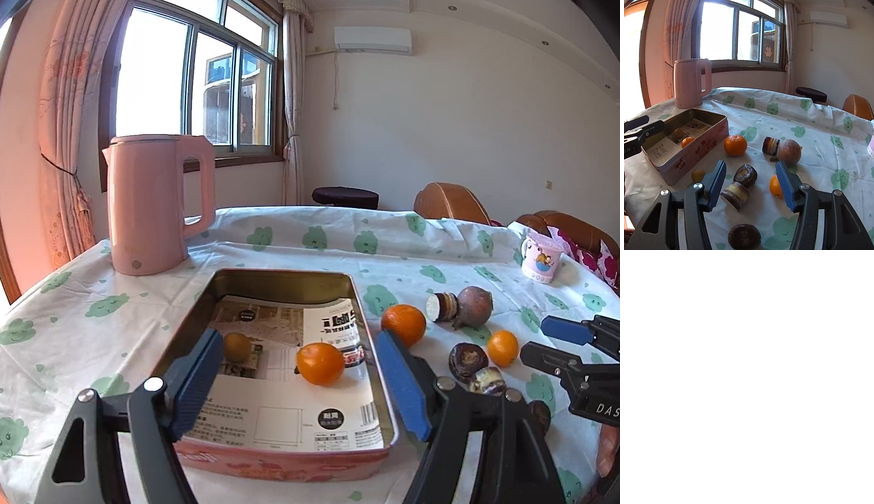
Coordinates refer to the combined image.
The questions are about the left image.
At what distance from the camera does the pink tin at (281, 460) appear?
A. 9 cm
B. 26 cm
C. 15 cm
A. 9 cm
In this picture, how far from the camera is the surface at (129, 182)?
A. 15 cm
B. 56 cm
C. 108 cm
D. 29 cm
D. 29 cm
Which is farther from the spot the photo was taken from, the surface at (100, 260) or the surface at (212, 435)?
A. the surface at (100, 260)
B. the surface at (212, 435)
A. the surface at (100, 260)
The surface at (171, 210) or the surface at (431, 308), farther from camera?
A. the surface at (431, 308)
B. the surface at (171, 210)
B. the surface at (171, 210)
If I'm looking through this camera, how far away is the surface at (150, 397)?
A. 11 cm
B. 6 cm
B. 6 cm
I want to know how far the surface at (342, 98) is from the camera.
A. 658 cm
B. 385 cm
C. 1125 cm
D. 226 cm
D. 226 cm
